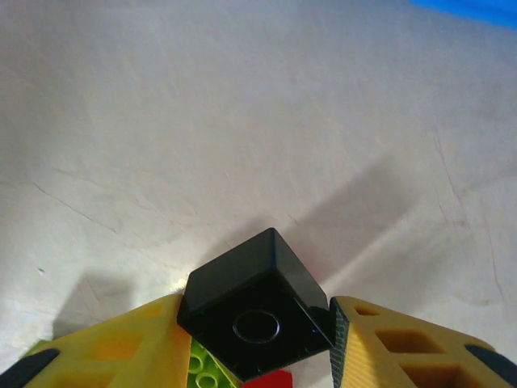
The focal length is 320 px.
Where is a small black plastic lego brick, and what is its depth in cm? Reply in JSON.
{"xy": [254, 306], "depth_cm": 8.3}
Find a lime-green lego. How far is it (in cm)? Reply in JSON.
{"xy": [207, 372], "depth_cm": 19.4}
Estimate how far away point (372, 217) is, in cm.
18.6
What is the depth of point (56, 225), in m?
0.203
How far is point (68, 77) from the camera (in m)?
0.182
